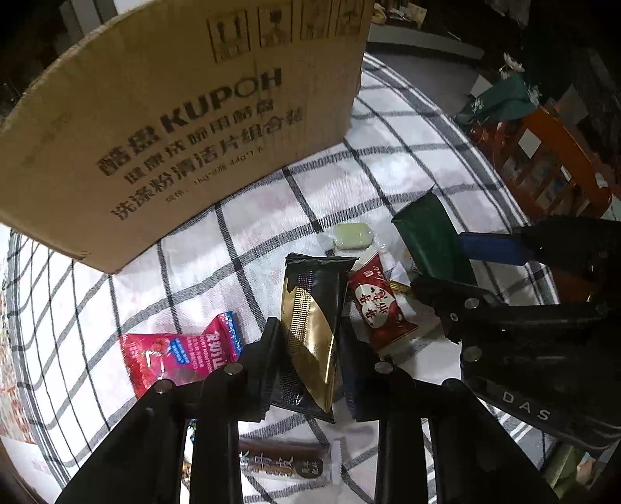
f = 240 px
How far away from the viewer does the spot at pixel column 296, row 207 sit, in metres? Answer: 0.171
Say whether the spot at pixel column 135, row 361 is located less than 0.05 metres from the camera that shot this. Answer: No
